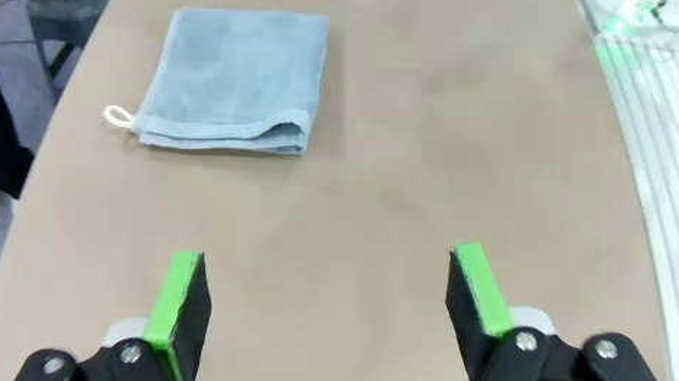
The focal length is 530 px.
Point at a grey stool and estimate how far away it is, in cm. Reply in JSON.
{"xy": [64, 15], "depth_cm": 127.2}
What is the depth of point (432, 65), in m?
0.551
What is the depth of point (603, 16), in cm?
81.2
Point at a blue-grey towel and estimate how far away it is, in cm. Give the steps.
Position in the image: (234, 84)
Opposite edges: (154, 76), (320, 84)
Apparent size = √((320 − 154)² + (84 − 76)²) = 166 px
Actual size ≈ 17.3 cm
Depth = focal length × actual size / apparent size = 530 × 17.3 / 166 = 55.2 cm
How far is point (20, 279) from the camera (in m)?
0.391
